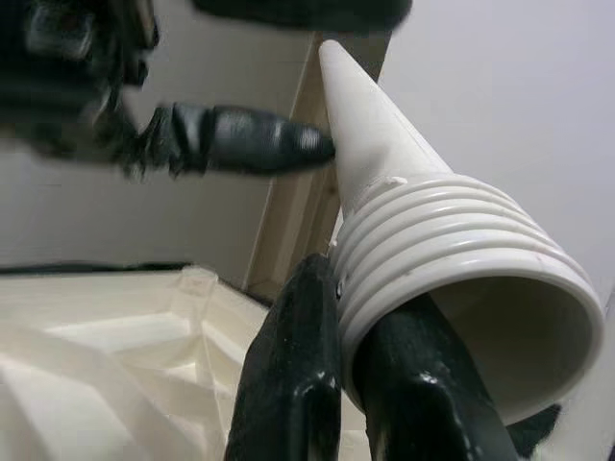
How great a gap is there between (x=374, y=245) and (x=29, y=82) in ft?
0.263

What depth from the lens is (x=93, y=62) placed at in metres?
0.083

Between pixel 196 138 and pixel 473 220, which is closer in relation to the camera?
pixel 473 220

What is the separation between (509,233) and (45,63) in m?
0.097

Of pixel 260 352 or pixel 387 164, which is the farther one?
pixel 387 164

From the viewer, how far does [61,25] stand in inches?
3.33

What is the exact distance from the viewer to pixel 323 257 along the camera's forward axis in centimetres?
8.0

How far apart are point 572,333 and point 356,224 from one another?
43 millimetres

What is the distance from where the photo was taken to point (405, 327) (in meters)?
0.058

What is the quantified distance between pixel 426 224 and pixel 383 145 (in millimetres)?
64

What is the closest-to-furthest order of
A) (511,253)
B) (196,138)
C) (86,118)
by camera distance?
(511,253) → (86,118) → (196,138)

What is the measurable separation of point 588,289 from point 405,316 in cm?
3.0

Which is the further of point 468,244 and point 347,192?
point 347,192

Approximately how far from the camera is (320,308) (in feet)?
0.204

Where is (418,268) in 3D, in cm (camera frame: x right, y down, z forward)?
(1.8, 0.7, 6.0)

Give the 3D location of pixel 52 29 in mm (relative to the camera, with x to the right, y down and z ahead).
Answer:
(-55, -43, 84)

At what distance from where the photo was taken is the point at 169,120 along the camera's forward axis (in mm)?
119

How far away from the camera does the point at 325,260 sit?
0.079 meters

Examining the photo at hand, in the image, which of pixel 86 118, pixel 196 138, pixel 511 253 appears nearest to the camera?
pixel 511 253

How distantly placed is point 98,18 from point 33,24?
1.4 centimetres

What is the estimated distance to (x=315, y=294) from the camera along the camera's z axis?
0.214 ft

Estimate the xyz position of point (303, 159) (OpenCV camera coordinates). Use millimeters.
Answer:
(-1, -22, 129)

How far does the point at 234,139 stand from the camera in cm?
12.3
